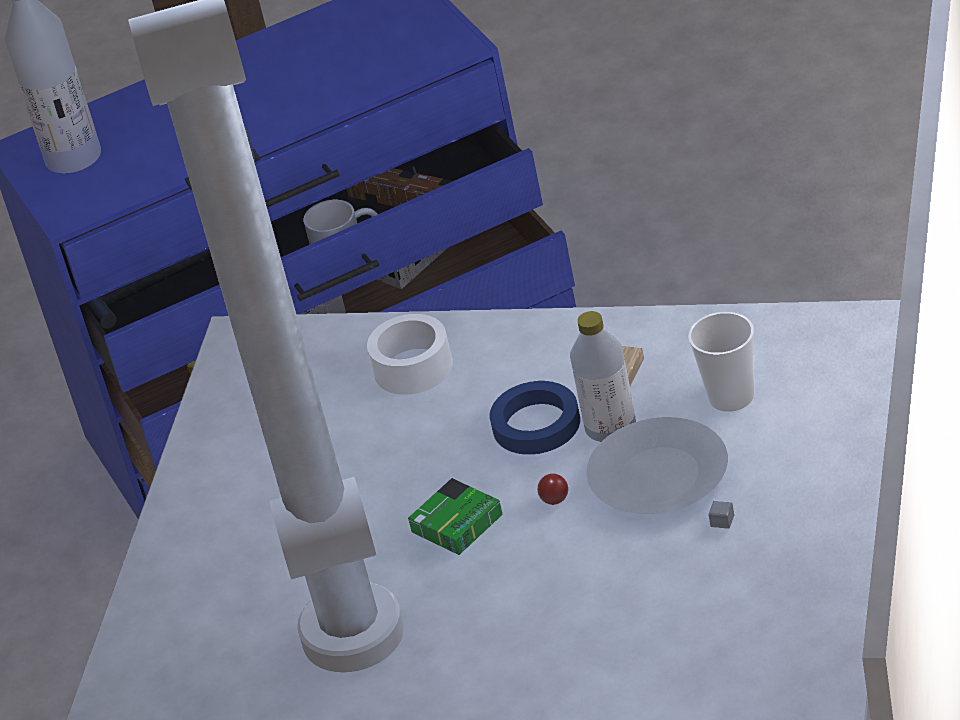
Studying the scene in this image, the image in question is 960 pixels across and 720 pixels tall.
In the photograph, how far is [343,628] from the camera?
3.53 meters

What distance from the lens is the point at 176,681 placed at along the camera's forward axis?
3.58 m

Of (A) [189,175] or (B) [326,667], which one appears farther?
(B) [326,667]

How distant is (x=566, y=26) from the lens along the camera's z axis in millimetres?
5797

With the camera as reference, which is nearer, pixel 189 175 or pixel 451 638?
pixel 189 175

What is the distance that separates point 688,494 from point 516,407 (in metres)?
0.29

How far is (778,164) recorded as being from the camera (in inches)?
210.90

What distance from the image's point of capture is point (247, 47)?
482.3cm

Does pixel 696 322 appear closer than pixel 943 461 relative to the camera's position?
No

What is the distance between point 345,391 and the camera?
12.893 ft

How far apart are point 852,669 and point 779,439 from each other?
398 mm

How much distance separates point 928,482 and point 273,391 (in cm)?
74.5

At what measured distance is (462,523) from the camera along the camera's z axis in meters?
3.66

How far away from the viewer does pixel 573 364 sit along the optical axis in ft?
12.17

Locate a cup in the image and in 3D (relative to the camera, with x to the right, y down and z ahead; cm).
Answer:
(725, 358), at (29.6, -0.2, 370.3)

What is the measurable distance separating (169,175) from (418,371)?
862 mm

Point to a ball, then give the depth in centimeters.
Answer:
(552,489), 367.4 centimeters

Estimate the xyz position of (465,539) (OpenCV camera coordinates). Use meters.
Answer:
(-0.017, 0.214, 3.659)

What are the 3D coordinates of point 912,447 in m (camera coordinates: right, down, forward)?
(0.405, 0.082, 2.877)
